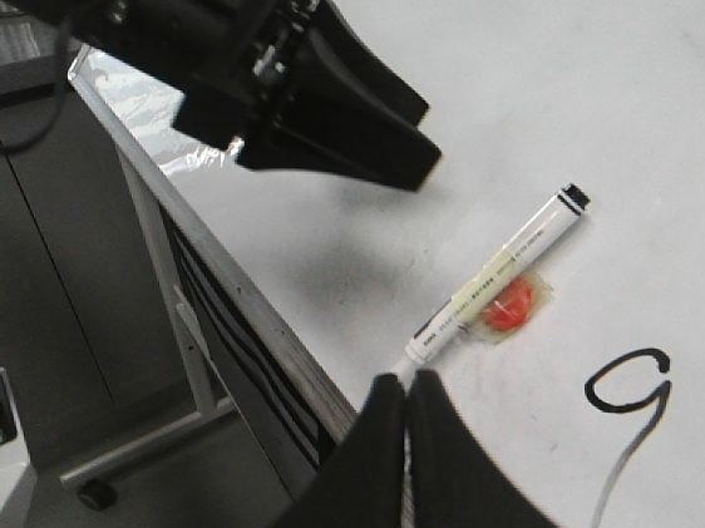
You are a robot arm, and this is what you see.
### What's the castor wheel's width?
6.1 centimetres

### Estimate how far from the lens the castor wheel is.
119.7 centimetres

